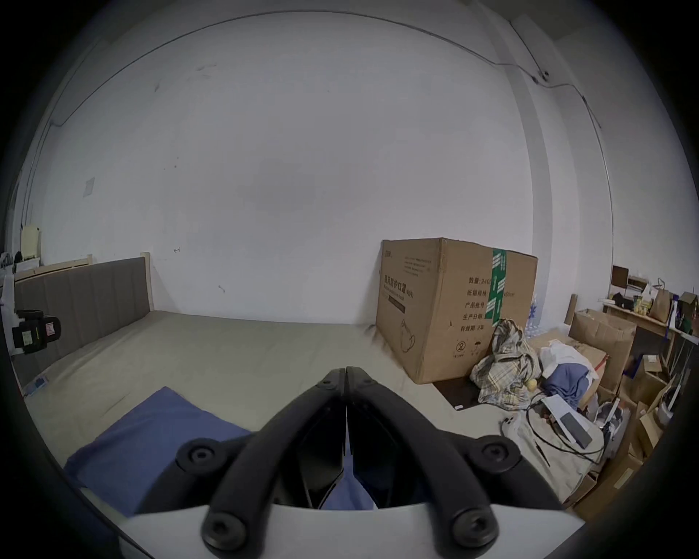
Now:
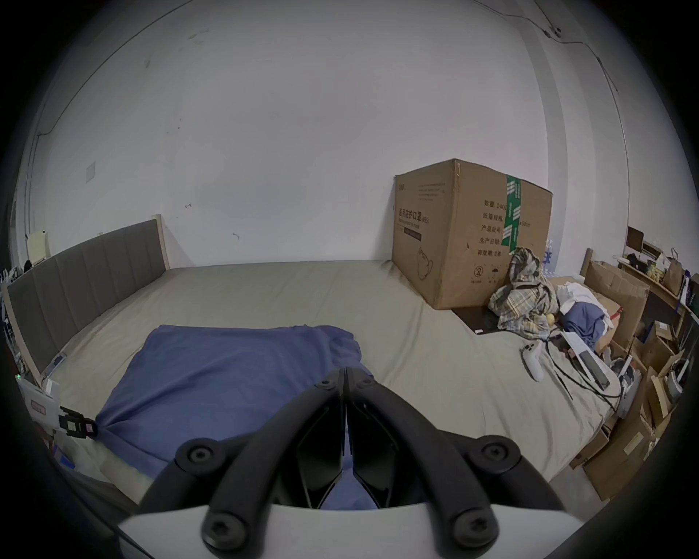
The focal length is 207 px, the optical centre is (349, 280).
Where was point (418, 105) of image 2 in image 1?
[409, 168]
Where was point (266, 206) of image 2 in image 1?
[254, 264]
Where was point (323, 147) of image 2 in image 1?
[313, 208]
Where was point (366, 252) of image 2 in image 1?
[350, 316]
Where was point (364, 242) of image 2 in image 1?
[348, 306]
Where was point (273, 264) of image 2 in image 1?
[257, 323]
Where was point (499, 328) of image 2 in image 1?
[480, 401]
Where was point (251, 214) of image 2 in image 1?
[239, 270]
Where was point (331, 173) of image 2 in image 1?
[320, 236]
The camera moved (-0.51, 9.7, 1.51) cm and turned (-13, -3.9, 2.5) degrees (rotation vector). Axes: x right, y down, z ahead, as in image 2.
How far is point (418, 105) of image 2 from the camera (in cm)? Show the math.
Same point in image 1: (409, 168)
Lens distortion: too large to triangulate
Depth by eye ≈ 87.0 cm
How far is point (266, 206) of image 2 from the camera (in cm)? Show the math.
Same point in image 1: (254, 264)
Lens distortion: too large to triangulate
Depth by eye ≈ 105.0 cm
